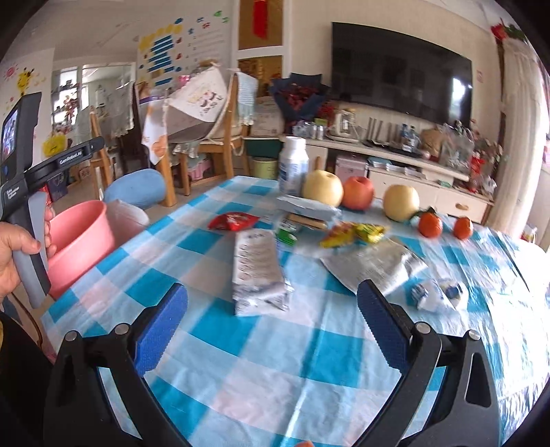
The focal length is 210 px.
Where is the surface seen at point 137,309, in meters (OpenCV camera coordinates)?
(-0.154, 0.097, 0.191)

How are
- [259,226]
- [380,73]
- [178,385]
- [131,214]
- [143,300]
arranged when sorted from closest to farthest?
[178,385], [143,300], [259,226], [131,214], [380,73]

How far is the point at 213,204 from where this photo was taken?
1.393 ft

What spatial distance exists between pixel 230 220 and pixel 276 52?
171.7 cm

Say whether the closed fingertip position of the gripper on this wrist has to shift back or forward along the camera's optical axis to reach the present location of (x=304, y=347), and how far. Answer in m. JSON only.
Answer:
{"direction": "forward", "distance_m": 0.043}

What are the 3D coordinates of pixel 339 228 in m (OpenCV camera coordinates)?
(0.099, 0.006, 0.295)

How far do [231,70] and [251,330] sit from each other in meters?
1.413

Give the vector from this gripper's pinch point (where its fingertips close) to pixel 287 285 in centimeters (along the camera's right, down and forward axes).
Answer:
(1.4, 2.4, 7.2)

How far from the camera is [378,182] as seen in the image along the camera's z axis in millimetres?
1276

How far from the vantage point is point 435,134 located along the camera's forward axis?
113.7cm

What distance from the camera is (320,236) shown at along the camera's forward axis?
0.336 m

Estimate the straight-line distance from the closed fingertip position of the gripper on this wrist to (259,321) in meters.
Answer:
0.094

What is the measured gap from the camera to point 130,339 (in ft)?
0.184

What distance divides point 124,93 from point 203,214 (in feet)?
4.251

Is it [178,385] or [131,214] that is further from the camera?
[131,214]

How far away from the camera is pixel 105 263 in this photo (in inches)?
9.49

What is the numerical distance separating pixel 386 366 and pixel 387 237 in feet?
0.788

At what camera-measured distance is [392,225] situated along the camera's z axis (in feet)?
1.223

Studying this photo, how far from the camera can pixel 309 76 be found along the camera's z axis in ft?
4.295

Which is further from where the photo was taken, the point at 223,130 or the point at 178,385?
the point at 223,130

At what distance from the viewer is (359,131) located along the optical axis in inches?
55.84

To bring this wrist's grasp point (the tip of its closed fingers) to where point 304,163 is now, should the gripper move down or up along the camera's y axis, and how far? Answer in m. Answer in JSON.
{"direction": "up", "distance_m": 0.158}

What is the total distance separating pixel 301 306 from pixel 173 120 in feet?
4.593

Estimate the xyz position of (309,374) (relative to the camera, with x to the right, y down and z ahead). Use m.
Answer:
(0.033, 0.130, 0.147)

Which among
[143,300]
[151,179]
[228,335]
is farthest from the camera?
[151,179]

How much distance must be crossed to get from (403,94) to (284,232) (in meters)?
1.606

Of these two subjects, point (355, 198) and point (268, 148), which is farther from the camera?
point (268, 148)
